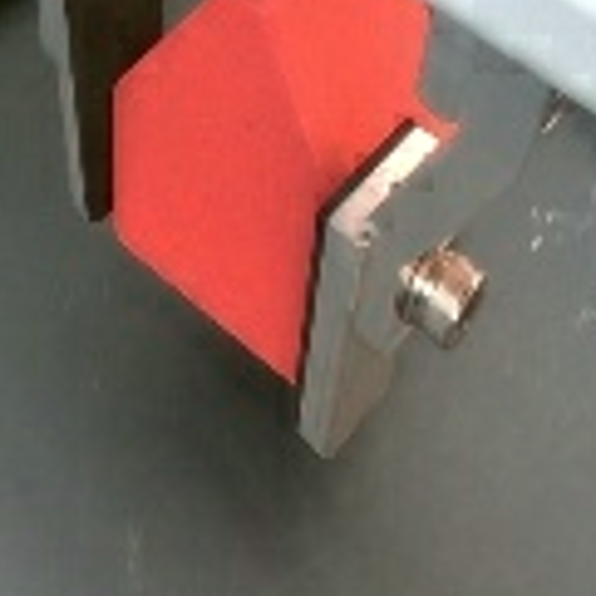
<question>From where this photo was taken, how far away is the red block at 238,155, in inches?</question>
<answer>5.2 inches.</answer>
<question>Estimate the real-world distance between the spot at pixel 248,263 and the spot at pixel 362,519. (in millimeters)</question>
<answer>Roughly 54 millimeters in a straight line.</answer>
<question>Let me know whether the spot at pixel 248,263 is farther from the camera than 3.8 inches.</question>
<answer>yes</answer>
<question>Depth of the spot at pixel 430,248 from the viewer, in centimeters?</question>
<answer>Estimated at 11.2 centimeters.</answer>
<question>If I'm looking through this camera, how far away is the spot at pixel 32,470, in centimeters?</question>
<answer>The depth is 15.8 centimeters.</answer>
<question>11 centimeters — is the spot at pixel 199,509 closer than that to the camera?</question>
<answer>no</answer>
